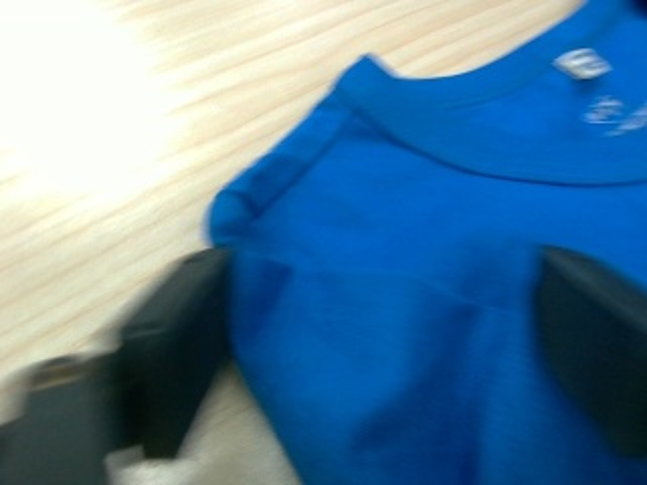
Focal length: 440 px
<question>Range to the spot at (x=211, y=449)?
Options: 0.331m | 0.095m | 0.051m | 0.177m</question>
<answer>0.095m</answer>
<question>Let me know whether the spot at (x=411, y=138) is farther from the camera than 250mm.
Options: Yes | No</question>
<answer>No</answer>
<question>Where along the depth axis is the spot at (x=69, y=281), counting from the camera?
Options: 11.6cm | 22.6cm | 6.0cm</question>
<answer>11.6cm</answer>
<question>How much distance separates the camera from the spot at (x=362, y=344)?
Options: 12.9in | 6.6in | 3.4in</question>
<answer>3.4in</answer>
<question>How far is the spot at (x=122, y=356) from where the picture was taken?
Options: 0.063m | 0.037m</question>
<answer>0.063m</answer>
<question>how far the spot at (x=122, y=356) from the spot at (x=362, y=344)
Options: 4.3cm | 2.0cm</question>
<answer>4.3cm</answer>
